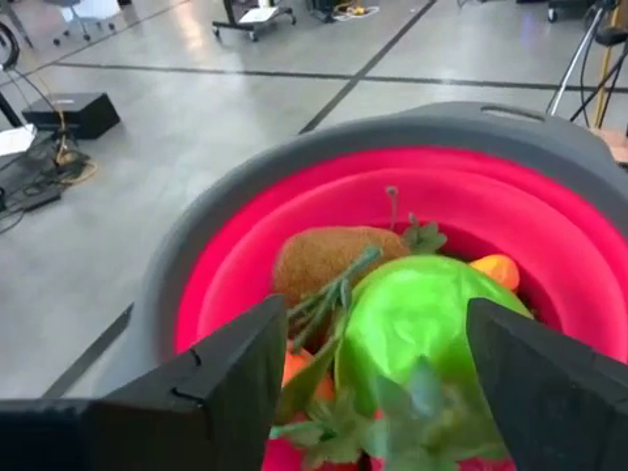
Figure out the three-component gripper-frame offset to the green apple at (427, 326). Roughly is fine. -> right 2 centimetres, down 2 centimetres, forward 2 centimetres
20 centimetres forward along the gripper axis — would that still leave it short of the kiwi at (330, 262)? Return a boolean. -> false
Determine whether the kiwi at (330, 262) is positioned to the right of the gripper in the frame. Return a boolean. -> false
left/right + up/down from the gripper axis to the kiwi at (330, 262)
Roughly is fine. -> left 1 centimetre, down 2 centimetres
